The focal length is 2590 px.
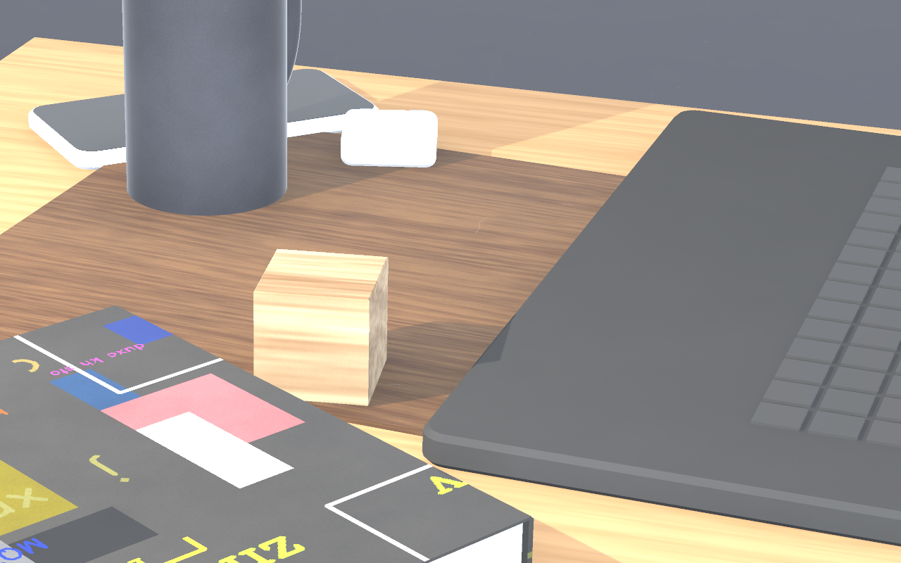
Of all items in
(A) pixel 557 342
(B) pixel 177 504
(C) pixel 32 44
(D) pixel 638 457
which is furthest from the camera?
(C) pixel 32 44

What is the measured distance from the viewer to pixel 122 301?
95.5 centimetres

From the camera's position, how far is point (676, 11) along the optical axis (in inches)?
142.24

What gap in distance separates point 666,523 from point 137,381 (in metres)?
0.18

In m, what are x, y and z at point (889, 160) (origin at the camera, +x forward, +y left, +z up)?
(1.089, -0.185, 0.051)

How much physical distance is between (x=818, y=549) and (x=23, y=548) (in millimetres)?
241

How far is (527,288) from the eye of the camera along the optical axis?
38.41 inches

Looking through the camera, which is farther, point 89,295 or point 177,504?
point 89,295

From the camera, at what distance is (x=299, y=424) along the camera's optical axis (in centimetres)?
81.6

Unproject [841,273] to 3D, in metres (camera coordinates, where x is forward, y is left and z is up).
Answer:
(0.968, -0.146, 0.003)

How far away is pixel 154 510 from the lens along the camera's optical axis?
760 millimetres

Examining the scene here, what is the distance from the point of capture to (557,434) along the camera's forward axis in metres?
0.84

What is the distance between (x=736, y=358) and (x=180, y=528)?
0.23m

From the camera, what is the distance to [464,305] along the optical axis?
37.76 inches

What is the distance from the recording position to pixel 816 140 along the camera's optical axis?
43.69 inches

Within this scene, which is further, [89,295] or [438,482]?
[89,295]

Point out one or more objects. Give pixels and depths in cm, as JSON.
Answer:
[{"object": "cube", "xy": [322, 325], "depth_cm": 86.6}]

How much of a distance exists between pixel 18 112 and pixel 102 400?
0.36 metres
